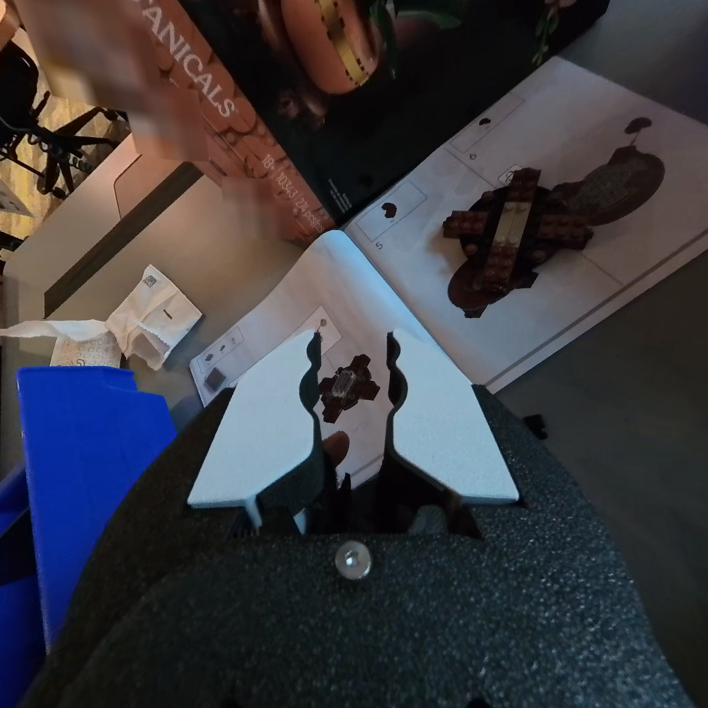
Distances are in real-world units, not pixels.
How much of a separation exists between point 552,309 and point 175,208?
40.7 cm

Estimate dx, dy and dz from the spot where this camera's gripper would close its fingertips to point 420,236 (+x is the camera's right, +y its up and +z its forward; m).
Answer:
(0.051, 0.080, 0.082)

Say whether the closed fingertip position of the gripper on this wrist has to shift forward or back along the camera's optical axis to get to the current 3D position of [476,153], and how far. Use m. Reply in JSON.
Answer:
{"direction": "forward", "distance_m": 0.080}

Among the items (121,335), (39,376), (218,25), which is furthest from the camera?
(121,335)

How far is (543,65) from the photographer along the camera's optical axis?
0.720 ft

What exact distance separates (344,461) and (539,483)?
6.25 inches

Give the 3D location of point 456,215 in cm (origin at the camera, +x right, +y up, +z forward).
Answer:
(7.1, 9.6, 20.7)

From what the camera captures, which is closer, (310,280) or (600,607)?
(600,607)

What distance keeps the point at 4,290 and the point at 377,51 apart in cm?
66.4

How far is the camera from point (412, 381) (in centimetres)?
9.6

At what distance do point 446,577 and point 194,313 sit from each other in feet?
1.032

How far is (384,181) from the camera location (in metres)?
0.240

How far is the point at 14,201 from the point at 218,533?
301.9 centimetres

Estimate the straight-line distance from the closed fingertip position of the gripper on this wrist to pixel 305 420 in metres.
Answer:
0.069

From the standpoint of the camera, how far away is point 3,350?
0.436 metres

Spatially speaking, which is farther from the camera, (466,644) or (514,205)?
(514,205)

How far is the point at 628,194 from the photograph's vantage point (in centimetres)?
18.0

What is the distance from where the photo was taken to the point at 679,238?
16.6 cm

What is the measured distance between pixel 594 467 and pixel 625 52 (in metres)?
0.273

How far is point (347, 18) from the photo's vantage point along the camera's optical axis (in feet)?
0.483

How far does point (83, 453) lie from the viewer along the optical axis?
0.186m

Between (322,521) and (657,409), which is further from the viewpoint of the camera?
(322,521)

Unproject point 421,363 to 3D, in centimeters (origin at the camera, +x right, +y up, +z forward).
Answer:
(2.3, -0.3, 10.3)

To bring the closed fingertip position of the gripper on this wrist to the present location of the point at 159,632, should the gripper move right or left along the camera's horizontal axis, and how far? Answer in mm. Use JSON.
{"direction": "left", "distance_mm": 28}

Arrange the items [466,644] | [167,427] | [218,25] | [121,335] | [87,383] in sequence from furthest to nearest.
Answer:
[121,335] > [167,427] > [87,383] > [218,25] > [466,644]

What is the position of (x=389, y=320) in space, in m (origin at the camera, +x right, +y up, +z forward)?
(0.026, 0.024, 0.214)

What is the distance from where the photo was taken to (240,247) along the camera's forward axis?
299mm
